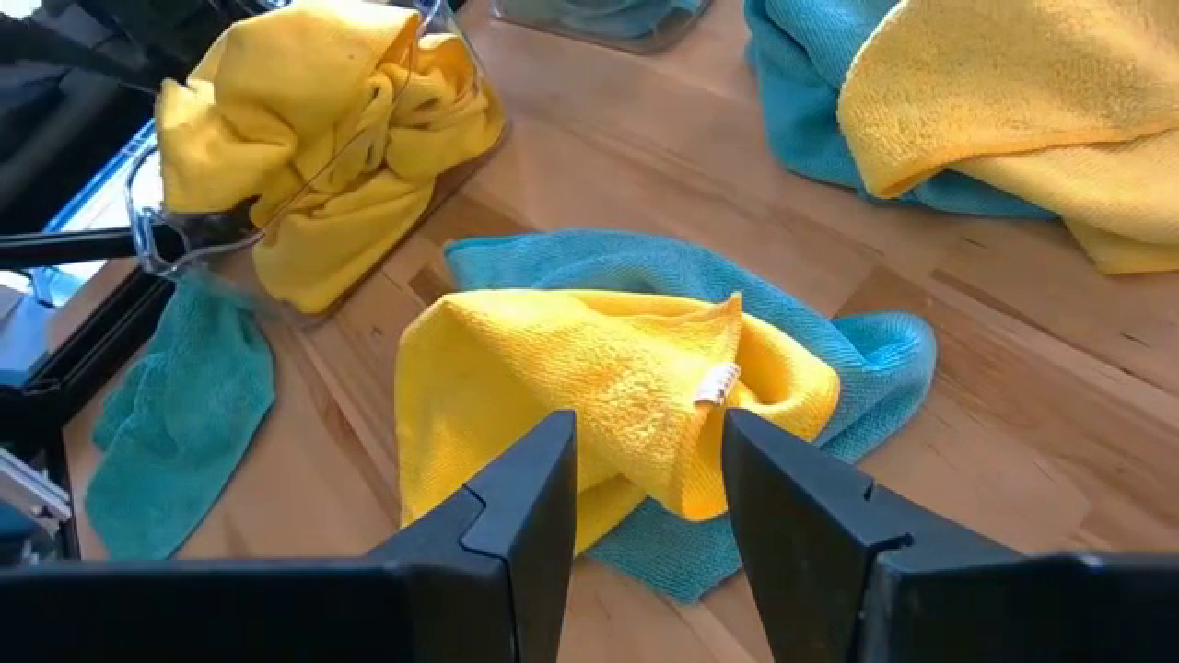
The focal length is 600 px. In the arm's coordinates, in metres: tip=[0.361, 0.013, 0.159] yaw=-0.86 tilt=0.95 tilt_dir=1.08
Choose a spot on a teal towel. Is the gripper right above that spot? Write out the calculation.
Teal towel: at (190, 402)
Where the gripper would land: (812, 558)
Error right in the picture ~ -0.407 m
Error up in the picture ~ 0.123 m
Picture right, in the arm's axes = (cos(yaw), sin(yaw)) = (cos(-0.86), sin(-0.86)) = (0.652, -0.758)
Picture up, in the arm's axes = (-sin(yaw), cos(yaw)) = (0.758, 0.652)
Move = error right * picture right + error up * picture up = -0.407 * (0.652, -0.758) + 0.123 * (0.758, 0.652) = (-0.172, 0.389) m
New position = tip + move = (0.361, 0.013) + (-0.172, 0.389) = (0.189, 0.402) m
Length of the move = sqrt((-0.172)**2 + 0.389**2) = 0.425 m
Lined up (within 0.02 m)? 0.425 >= 0.02, so no
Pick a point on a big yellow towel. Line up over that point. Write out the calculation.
Big yellow towel: at (328, 109)
Where the gripper would land: (812, 558)
Error right in the picture ~ -0.231 m
Error up in the picture ~ 0.262 m
Picture right, in the arm's axes = (cos(yaw), sin(yaw)) = (cos(-0.86), sin(-0.86)) = (0.652, -0.758)
Picture up, in the arm's axes = (-sin(yaw), cos(yaw)) = (0.758, 0.652)
Move = error right * picture right + error up * picture up = -0.231 * (0.652, -0.758) + 0.262 * (0.758, 0.652) = (0.048, 0.346) m
New position = tip + move = (0.361, 0.013) + (0.048, 0.346) = (0.409, 0.359) m
Length of the move = sqrt(0.048**2 + 0.346**2) = 0.349 m
Lined up already (within 0.02 m)? 0.349 >= 0.02, so no
